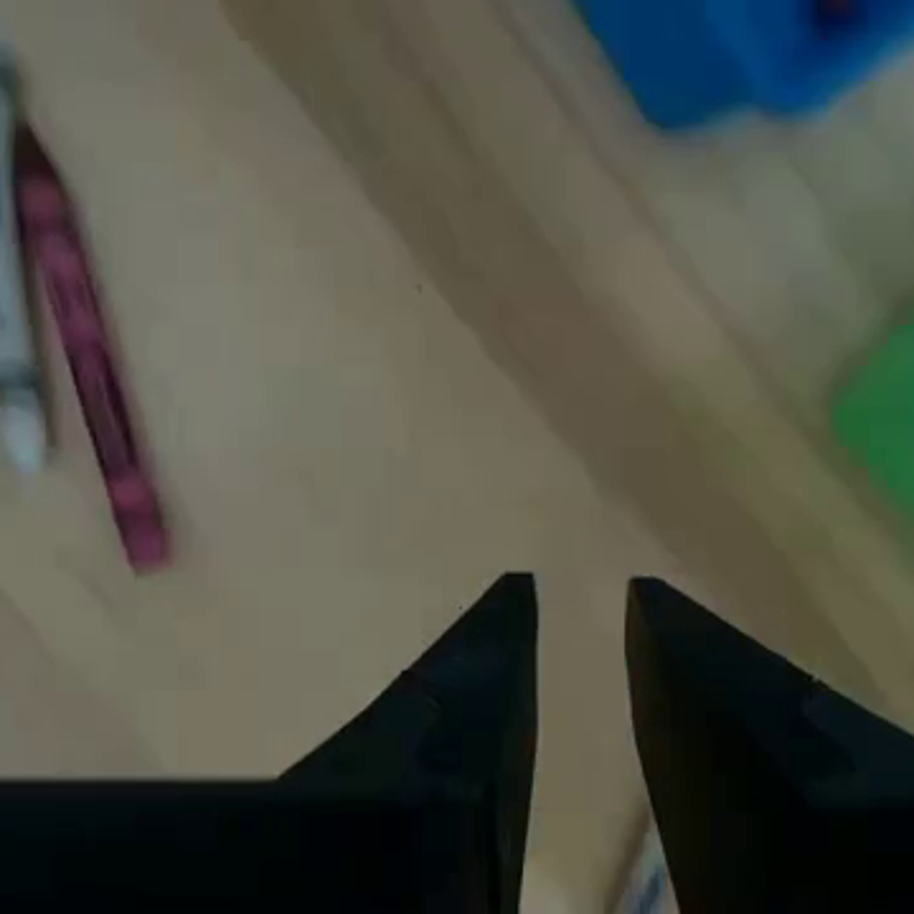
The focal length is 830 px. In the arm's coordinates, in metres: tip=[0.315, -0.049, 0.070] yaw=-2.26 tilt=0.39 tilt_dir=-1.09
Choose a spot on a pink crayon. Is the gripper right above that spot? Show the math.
Pink crayon: pixel (54, 242)
Spot straight below the gripper: (501, 544)
Gap right in the image: about -0.092 m
Gap up in the image: about 0.063 m
Image right, in the arm's axes = (cos(yaw), sin(yaw)) = (cos(-2.26), sin(-2.26)) = (-0.636, -0.772)
Image up, in the arm's axes = (-sin(yaw), cos(yaw)) = (0.772, -0.636)
Move = gap right * image right + gap up * image up = -0.092 * (-0.636, -0.772) + 0.063 * (0.772, -0.636) = (0.107, 0.031) m
Goal = tip + move = (0.315, -0.049) + (0.107, 0.031) = (0.422, -0.018) m
Length of the move = sqrt(0.107^2 + 0.031^2) = 0.111 m
Lined up (within 0.02 m)? 0.111 >= 0.02, so no
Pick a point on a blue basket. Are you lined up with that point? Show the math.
Blue basket: pixel (709, 54)
Spot straight below the gripper: (501, 544)
Gap right in the image: about 0.028 m
Gap up in the image: about 0.088 m
Image right, in the arm's axes = (cos(yaw), sin(yaw)) = (cos(-2.26), sin(-2.26)) = (-0.636, -0.772)
Image up, in the arm's axes = (-sin(yaw), cos(yaw)) = (0.772, -0.636)
Move = gap right * image right + gap up * image up = 0.028 * (-0.636, -0.772) + 0.088 * (0.772, -0.636) = (0.050, -0.078) m
Goal = tip + move = (0.315, -0.049) + (0.050, -0.078) = (0.365, -0.127) m
Length of the move = sqrt(0.050^2 + (-0.078)^2) = 0.093 m
Lined up (within 0.02 m)? 0.093 >= 0.02, so no
